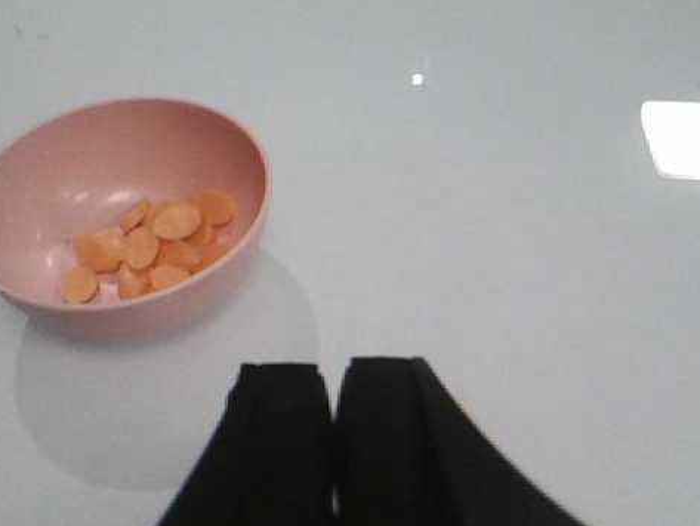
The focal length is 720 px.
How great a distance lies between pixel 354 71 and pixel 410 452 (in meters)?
0.397

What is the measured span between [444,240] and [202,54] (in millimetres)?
224

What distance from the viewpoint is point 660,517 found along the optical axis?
0.284m

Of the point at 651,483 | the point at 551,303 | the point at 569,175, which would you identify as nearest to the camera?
the point at 651,483

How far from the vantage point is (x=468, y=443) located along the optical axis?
90 mm

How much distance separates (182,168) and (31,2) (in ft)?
0.854

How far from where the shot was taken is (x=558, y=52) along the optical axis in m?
0.472

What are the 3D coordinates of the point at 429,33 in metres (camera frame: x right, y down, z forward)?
(0.055, -0.156, 0.488)

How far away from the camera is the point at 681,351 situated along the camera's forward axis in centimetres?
33.0

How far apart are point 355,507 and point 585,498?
0.230 metres

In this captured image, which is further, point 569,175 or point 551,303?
point 569,175

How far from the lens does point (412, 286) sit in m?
0.352

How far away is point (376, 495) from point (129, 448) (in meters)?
0.239

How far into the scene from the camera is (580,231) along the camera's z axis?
0.374 meters

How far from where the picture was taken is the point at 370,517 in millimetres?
85

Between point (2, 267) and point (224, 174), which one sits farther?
point (224, 174)

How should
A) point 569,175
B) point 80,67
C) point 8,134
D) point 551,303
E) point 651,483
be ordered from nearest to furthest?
point 651,483, point 551,303, point 569,175, point 8,134, point 80,67

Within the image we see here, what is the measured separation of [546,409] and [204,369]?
148 millimetres

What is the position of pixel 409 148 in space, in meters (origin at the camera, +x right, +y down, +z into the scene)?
(0.034, -0.066, 0.415)

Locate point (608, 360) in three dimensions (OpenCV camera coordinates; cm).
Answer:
(11.4, 4.2, 32.7)

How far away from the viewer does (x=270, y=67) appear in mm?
468

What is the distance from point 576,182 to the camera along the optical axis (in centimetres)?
39.6

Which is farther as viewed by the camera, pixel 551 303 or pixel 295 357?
pixel 551 303
